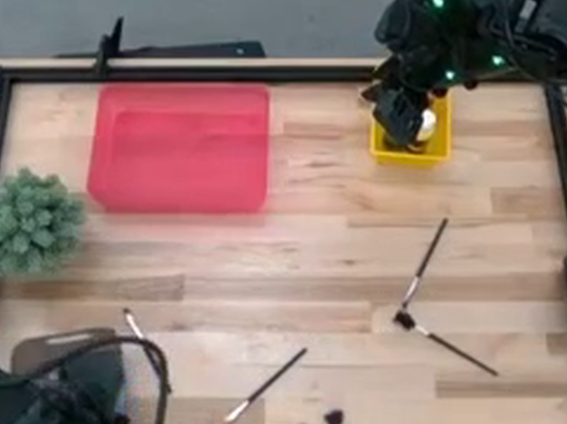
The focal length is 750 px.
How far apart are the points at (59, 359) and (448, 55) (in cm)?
50.1
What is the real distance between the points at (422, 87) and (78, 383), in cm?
47.2
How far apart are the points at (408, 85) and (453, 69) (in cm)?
5.7
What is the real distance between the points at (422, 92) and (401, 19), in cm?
9.0
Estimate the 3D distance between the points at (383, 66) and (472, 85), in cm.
13.2
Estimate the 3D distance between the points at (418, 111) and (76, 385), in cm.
44.9
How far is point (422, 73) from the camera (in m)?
0.790
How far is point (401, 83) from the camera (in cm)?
81.1
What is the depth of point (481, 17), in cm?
69.9
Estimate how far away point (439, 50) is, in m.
0.760
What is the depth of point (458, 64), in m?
0.754
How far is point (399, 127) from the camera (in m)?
0.771
